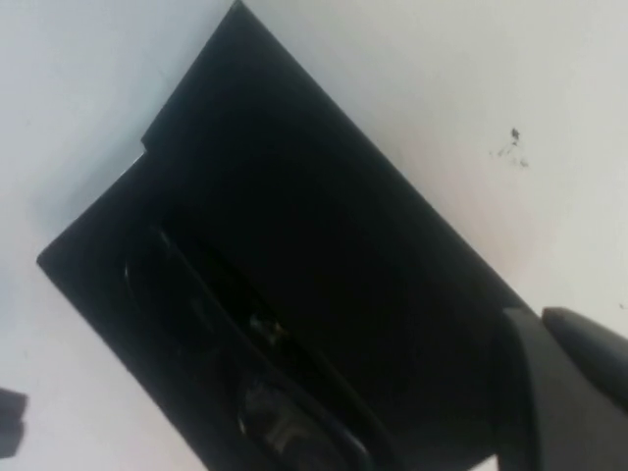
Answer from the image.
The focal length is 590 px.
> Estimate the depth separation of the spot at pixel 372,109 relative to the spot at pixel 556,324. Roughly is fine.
around 6 inches
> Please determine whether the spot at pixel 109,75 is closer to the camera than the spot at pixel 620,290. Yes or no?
no
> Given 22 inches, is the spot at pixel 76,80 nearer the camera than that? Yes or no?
yes
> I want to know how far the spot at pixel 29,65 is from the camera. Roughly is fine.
around 12 inches
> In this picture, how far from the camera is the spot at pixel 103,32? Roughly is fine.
around 12 inches
